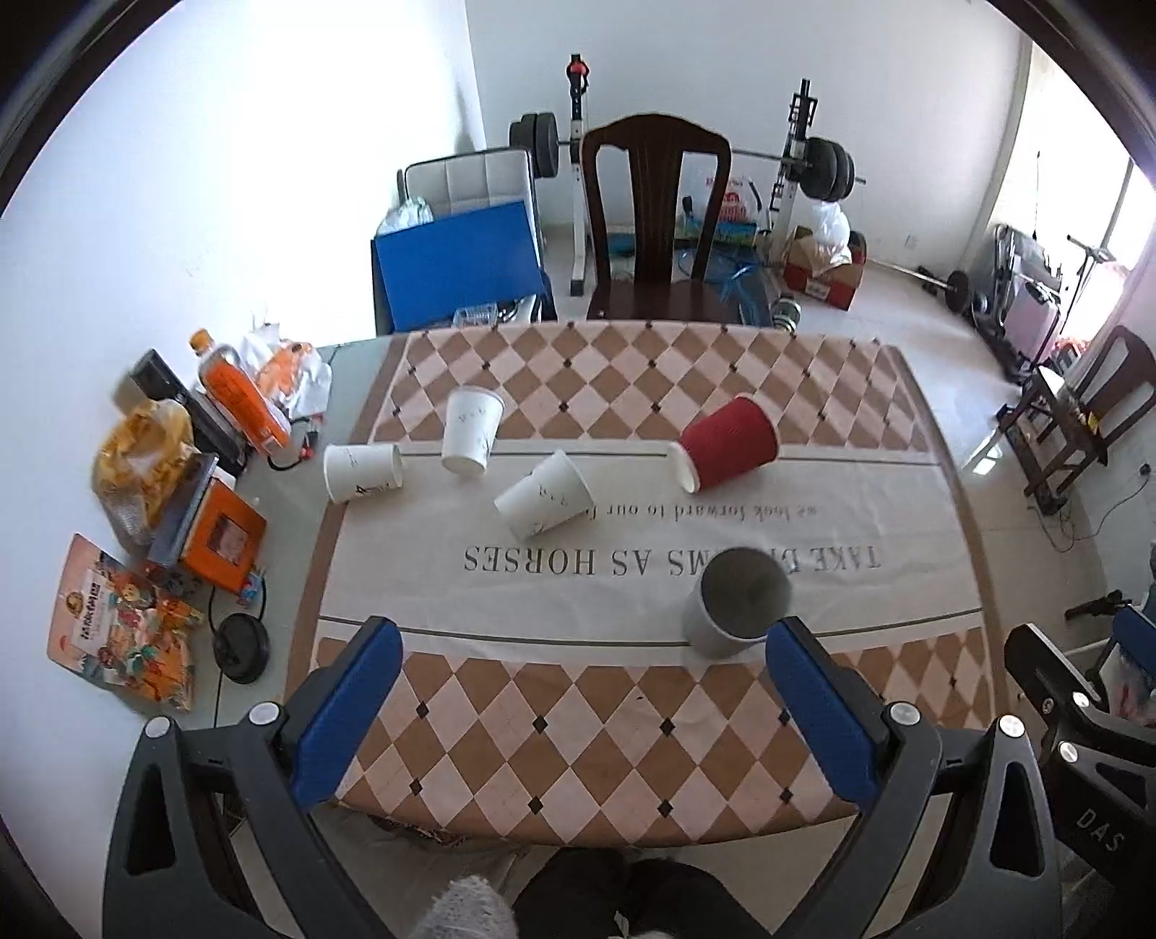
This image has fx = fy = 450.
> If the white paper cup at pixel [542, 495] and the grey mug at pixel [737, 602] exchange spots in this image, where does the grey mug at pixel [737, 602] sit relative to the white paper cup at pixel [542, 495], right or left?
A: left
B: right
A
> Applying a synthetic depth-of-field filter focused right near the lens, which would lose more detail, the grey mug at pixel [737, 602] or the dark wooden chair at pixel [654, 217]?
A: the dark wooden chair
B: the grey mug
A
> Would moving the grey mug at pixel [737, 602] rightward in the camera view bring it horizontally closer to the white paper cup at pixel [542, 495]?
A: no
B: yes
A
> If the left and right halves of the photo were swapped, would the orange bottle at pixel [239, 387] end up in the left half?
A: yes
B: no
B
